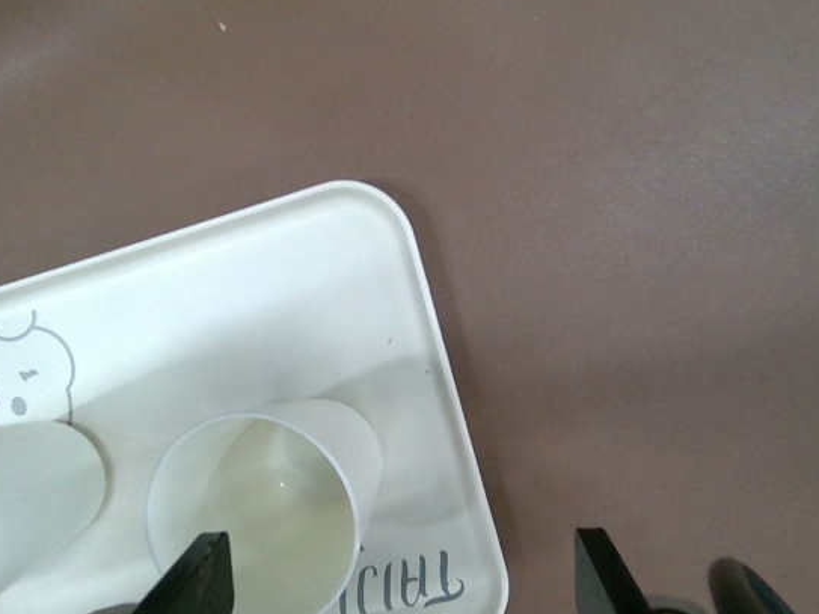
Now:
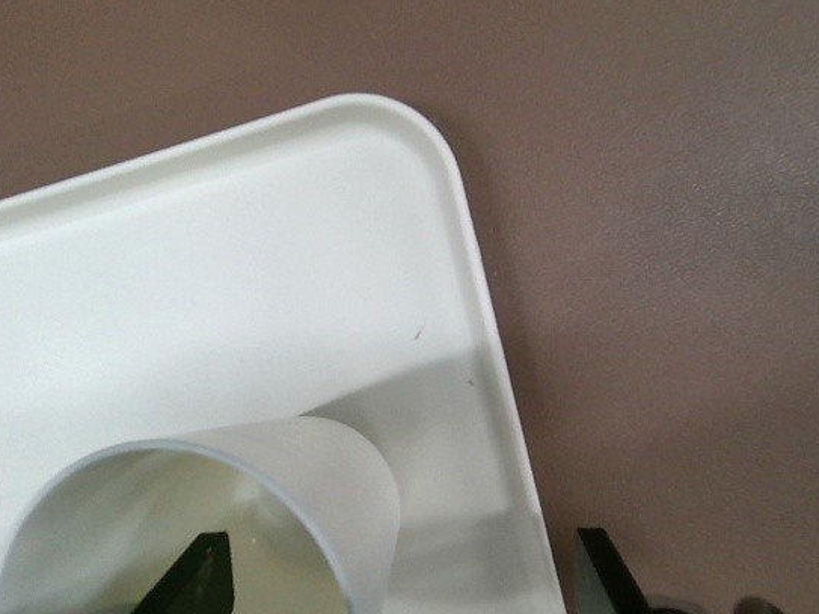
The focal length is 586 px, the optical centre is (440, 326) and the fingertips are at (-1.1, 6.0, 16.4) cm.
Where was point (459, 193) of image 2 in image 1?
[414, 247]
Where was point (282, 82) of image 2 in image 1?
[286, 170]
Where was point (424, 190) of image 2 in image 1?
[390, 244]
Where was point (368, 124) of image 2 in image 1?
[349, 198]
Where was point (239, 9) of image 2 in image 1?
[251, 118]
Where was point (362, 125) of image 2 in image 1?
[344, 199]
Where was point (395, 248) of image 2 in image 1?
[372, 283]
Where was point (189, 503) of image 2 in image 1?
[232, 457]
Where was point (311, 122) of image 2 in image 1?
[307, 200]
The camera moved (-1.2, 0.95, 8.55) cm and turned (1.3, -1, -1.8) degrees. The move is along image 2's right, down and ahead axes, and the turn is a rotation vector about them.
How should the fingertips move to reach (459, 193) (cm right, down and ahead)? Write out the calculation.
Same point in image 1: (414, 247)
Lens distortion: small
With the camera's turn undone = (414, 247) rotated by (-1.3, 1, 1.8) degrees = (427, 260)
Parallax in y = 260 − 193 = 67 px
Pixels from centre = 260 − 326 = -66 px
Depth = (focal length × move down − pixels from centre × move ahead) / parallax = (586 × 0.95 − (-66) × 8.55) / 67 = (556.7 − (-564.3)) / 67 = 1121 / 67 = 16.7 cm
Right of the camera = (x − centre x) × depth / focal length = (459 − 440) × 16.7 / 586 = 0.5 cm
Down from the camera = (y − centre y) × depth / focal length = (193 − 326) × 16.7 / 586 = -3.8 cm
From the fingertips = (right, down, depth) − fingertips = (0.5, -3.8, 16.7) − (-1.1, 6.0, 16.4) = (1.6, -9.8, 0.3) cm
Would the fingertips close on that exact spot? no
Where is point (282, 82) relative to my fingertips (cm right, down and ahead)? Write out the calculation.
Same point in image 1: (286, 170)
Lens distortion: small
With the camera's turn undone = (286, 170) rotated by (-1.3, 1, 1.8) degrees = (302, 180)
Parallax in y = 180 − 82 = 98 px
Pixels from centre = 180 − 326 = -146 px
Depth = (focal length × move down − pixels from centre × move ahead) / parallax = (586 × 0.95 − (-146) × 8.55) / 98 = (556.7 − (-1248.3)) / 98 = 1805 / 98 = 18.4 cm
Right of the camera = (x − centre x) × depth / focal length = (282 − 440) × 18.4 / 586 = -5.0 cm
Down from the camera = (y − centre y) × depth / focal length = (82 − 326) × 18.4 / 586 = -7.7 cm
From the fingertips = (right, down, depth) − fingertips = (-5.0, -7.7, 18.4) − (-1.1, 6.0, 16.4) = (-3.9, -13.7, 2.0) cm
Would the fingertips close on that exact spot? no
